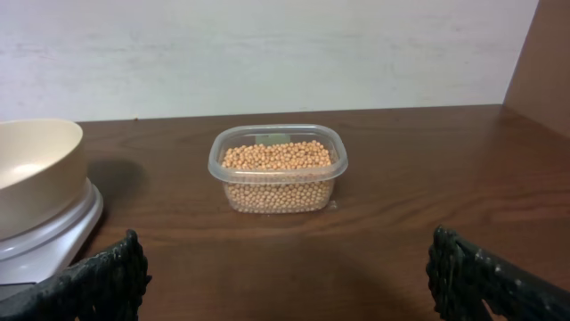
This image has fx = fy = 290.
end effector lateral offset to the scale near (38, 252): 23.6 cm left
L/R of the bowl near (42, 156) w.r.t. gripper: left
TCP approach distance the bowl near (42, 156): 24.7 cm
approach-axis distance from the jaw tips to the scale: 14.0 cm
